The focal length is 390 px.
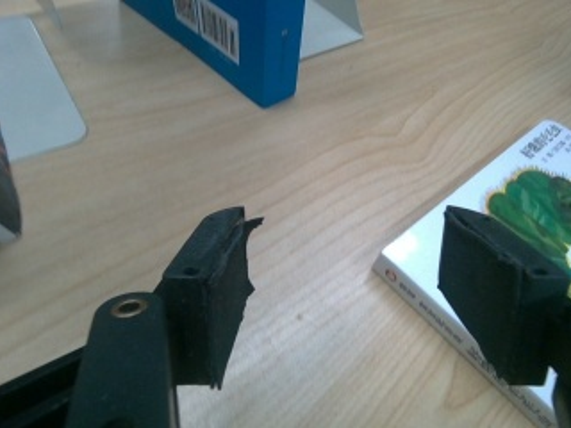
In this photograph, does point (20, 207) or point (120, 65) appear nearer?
point (20, 207)

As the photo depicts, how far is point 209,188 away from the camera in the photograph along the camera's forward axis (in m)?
0.207

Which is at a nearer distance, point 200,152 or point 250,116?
point 200,152

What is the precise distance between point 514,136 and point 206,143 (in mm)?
207

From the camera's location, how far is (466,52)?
316 mm

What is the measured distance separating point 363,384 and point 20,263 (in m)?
0.155

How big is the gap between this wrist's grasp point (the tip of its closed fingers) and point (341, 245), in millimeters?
82

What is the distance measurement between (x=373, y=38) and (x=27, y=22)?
0.830 ft

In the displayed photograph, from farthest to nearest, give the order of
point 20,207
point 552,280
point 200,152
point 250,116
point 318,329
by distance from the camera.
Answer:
1. point 250,116
2. point 200,152
3. point 20,207
4. point 318,329
5. point 552,280

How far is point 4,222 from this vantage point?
17.3cm

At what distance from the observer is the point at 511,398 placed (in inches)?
6.11

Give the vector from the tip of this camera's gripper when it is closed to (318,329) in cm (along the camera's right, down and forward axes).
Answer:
(-0.1, 4.2, 5.4)

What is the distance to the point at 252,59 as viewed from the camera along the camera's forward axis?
0.225 meters

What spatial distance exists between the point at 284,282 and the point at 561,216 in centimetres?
15.2

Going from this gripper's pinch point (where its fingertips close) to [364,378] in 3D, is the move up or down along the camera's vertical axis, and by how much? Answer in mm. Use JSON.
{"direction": "down", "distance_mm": 60}

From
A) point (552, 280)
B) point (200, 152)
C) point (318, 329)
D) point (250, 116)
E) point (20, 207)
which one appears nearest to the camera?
point (552, 280)

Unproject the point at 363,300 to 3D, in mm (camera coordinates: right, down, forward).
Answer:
(36, 40, 177)

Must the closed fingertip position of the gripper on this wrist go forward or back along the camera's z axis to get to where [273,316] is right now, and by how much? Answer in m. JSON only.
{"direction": "forward", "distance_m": 0.056}

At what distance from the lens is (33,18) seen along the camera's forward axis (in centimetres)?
28.1

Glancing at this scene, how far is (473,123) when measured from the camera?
0.857ft

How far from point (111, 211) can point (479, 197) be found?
18.8cm

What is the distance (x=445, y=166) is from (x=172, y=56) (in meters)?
0.197

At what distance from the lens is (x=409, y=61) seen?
0.978 ft

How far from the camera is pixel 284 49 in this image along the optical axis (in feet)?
0.725

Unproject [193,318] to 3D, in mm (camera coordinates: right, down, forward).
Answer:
(-17, 19, 71)

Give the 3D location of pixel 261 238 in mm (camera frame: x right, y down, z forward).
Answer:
(-12, 12, 192)

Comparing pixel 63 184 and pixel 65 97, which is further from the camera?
pixel 65 97
